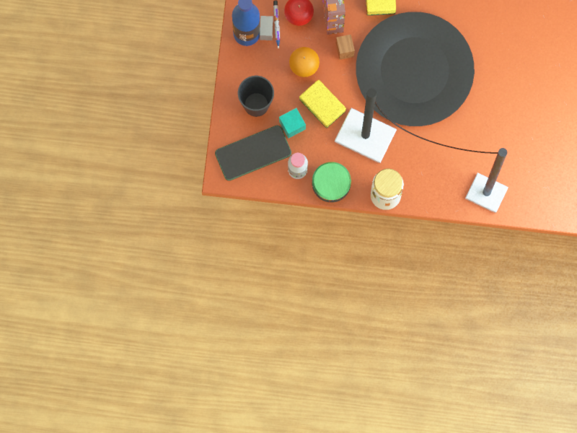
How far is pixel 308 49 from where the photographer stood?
5.213 m

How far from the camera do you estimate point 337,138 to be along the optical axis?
17.097ft

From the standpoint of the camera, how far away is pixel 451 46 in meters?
5.259

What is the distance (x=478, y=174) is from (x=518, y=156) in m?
0.101

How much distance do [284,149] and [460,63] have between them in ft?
1.425

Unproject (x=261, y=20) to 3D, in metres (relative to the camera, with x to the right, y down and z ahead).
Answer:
(-0.060, -0.432, 5.241)

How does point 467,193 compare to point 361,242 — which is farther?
point 361,242

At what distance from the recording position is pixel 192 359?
18.906 ft

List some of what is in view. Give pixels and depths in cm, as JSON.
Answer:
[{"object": "can", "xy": [331, 182], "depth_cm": 517.1}, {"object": "phone", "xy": [252, 153], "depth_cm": 521.1}]

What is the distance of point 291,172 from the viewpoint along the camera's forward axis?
5174 millimetres

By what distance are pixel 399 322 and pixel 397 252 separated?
6.75 inches

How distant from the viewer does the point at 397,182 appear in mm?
5070

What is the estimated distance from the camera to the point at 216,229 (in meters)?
5.828

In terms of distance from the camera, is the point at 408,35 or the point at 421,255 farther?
the point at 421,255

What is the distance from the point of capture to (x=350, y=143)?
5209 mm

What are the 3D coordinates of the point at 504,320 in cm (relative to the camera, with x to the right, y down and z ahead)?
(52.6, 25.2, 578.4)

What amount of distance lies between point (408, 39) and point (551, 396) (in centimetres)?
102.5

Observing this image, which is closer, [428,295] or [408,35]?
[408,35]
